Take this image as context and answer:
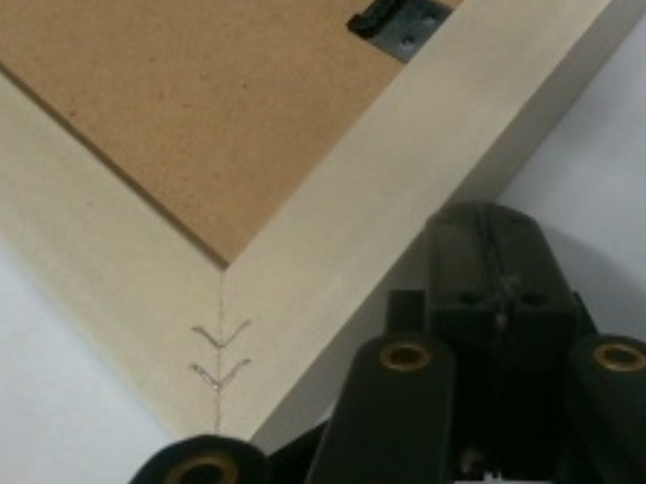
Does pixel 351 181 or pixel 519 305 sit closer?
pixel 519 305

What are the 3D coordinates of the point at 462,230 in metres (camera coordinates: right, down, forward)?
(0.021, -0.002, 0.094)

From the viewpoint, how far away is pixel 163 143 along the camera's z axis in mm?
168

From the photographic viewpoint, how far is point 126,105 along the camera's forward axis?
0.177 m

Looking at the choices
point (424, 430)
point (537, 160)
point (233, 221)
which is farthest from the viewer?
point (233, 221)

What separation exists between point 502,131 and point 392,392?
0.199 ft

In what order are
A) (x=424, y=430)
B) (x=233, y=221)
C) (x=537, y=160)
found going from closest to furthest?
1. (x=424, y=430)
2. (x=537, y=160)
3. (x=233, y=221)

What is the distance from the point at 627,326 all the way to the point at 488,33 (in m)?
0.065

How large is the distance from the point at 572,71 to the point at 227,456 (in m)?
0.091

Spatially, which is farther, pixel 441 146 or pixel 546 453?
pixel 441 146

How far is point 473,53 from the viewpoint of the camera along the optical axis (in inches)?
4.90

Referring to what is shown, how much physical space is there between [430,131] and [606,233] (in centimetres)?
3.9

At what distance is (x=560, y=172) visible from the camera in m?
0.107

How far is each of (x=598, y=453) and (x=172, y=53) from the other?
155 millimetres

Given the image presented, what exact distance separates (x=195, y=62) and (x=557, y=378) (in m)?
0.135

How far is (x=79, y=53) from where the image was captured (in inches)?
7.51

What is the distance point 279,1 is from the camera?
17.1 centimetres

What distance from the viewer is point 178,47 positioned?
179 millimetres

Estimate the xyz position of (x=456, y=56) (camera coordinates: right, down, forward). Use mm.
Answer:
(28, -39, 127)

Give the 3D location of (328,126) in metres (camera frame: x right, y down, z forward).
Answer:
(0.002, -0.027, 0.145)

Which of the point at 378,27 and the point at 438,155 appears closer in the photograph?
the point at 438,155

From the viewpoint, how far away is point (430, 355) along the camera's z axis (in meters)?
0.072

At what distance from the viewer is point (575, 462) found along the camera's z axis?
0.071m
